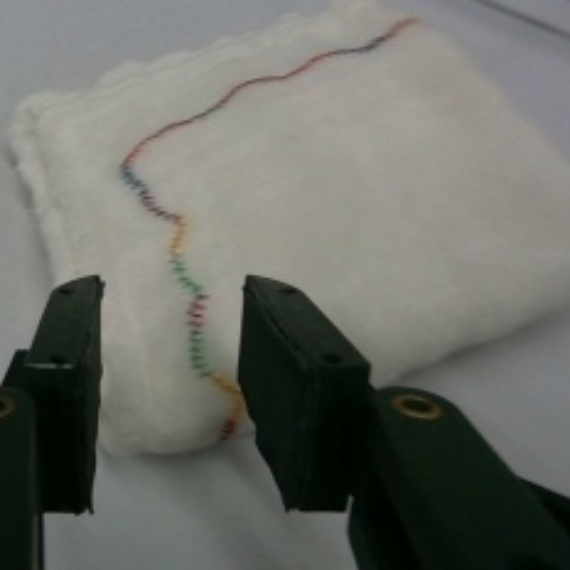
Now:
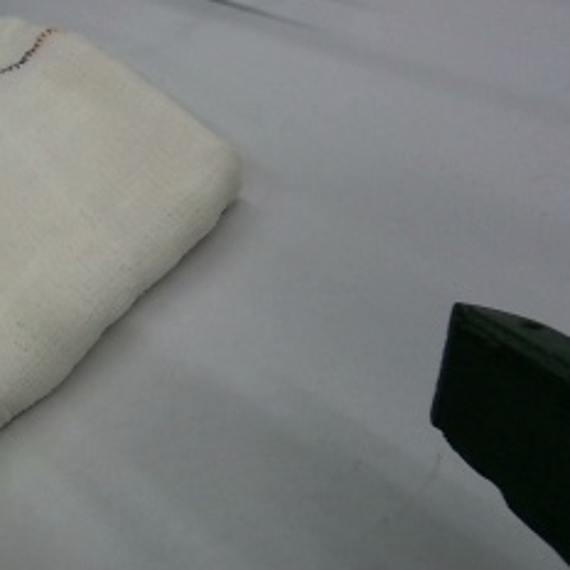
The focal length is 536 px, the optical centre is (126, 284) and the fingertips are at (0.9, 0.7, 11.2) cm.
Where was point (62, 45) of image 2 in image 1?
[423, 43]
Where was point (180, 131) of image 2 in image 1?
[564, 190]
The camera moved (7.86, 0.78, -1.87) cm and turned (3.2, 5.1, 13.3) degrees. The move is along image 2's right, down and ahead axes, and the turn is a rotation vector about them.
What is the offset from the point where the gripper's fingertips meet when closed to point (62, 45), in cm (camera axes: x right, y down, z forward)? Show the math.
Same point in image 1: (423, 43)
Lens distortion: small
Without the rotation = (423, 43) rotated by (-3.2, -5.1, -13.3) degrees = (302, 34)
Parallax in x = 302 - 62 = 240 px
Pixels from centre = 302 - 126 = 176 px
Depth = (focal length * move right - pixels from centre * move ahead) / parallax = (536 * 7.86 - 176 * (-1.87)) / 240 = (4212.96 - (-329.12)) / 240 = 4542.08 / 240 = 18.9 cm
Right of the camera = (x - centre x) * depth / focal length = (62 - 126) * 18.9 / 536 = -2.3 cm
Down from the camera = (y - centre y) * depth / focal length = (45 - 284) * 18.9 / 536 = -8.4 cm
Offset = (right, down, depth) - fingertips = (-2.3, -8.4, 18.9) - (0.9, 0.7, 11.2) = (-3.2, -9.1, 7.7) cm
Between the fingers? no
